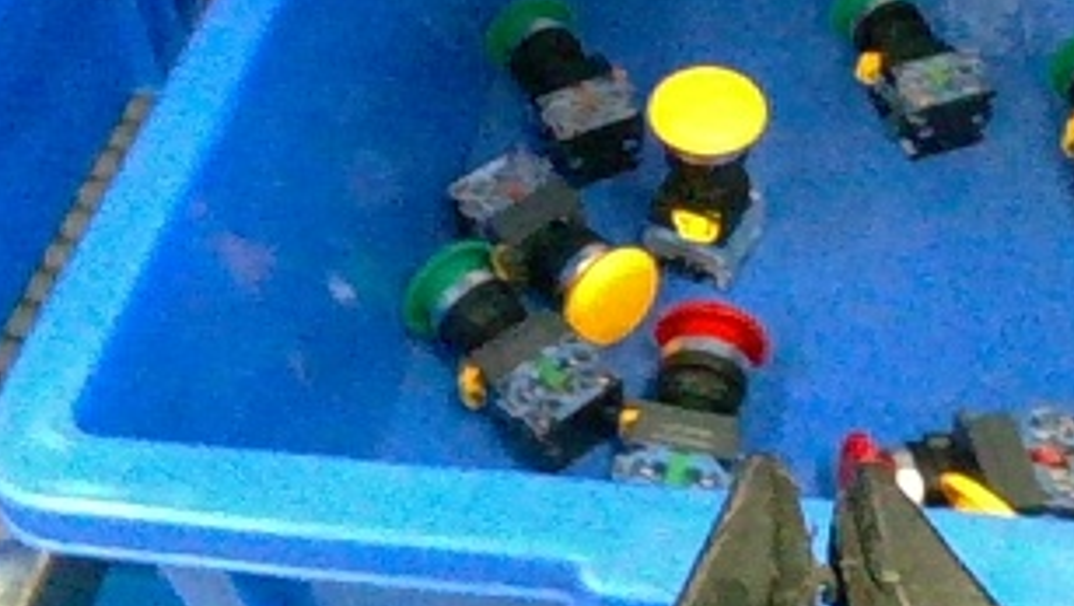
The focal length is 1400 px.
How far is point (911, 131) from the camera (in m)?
0.547
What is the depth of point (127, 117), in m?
0.512
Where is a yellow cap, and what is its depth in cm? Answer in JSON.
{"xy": [704, 113], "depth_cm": 50.0}
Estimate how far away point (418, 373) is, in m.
0.475
